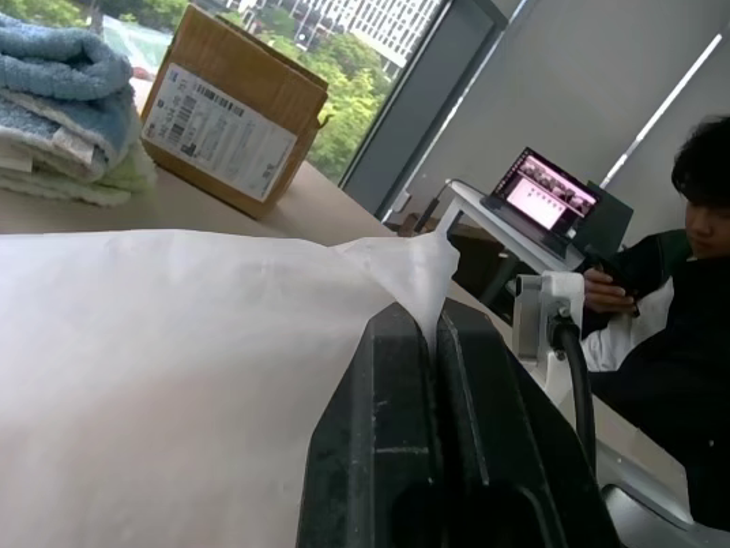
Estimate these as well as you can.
- Estimate depth: the surface at 214,207. Answer in cm. A rough figure will do. Tell me briefly.
- Its depth is about 50cm.
- Check whether the distance from the camera to the person located at 712,308 exceeds 200cm. Reply YES or NO.
- NO
- Is the surface at 121,202 or the surface at 437,258 the nearer one? Tell me briefly.
- The surface at 437,258 is closest.
- Roughly how far is the surface at 121,202 from the person located at 712,308 in the actual scene? Answer in cm. A rough figure will do. Tell me briefly.
- The distance is about 91cm.
